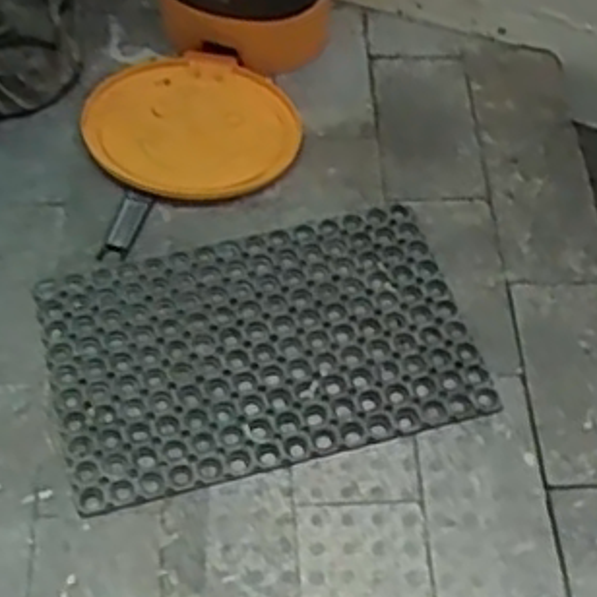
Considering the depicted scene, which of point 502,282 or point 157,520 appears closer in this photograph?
point 157,520

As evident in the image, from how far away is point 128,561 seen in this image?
125.9 cm

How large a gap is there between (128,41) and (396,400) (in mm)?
792

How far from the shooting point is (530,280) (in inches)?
59.64

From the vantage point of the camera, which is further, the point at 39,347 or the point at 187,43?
the point at 187,43

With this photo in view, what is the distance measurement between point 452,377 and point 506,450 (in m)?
0.125

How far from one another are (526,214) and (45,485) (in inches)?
30.83

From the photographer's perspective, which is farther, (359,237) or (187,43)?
(187,43)

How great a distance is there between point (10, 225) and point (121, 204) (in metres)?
0.162

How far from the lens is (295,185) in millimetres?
1593

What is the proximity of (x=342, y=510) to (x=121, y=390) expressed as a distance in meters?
0.324

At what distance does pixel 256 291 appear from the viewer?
1472 millimetres

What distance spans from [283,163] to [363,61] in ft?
1.058

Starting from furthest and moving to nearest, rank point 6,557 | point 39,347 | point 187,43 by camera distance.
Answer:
1. point 187,43
2. point 39,347
3. point 6,557

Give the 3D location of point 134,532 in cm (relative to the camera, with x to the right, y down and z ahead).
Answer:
(-19.5, 27.8, 127.7)

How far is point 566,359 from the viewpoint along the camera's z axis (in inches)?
56.74

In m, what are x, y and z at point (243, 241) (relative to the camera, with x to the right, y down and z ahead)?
(-0.078, -0.081, 1.530)

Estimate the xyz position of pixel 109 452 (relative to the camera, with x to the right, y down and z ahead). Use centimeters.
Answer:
(-23.5, 19.1, 133.3)

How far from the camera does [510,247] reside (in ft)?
5.099

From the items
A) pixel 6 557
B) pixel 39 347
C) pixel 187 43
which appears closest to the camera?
pixel 6 557

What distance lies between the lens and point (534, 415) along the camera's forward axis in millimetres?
1371

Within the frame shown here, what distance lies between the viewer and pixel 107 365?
55.56 inches

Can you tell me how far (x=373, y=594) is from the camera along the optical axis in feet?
4.049
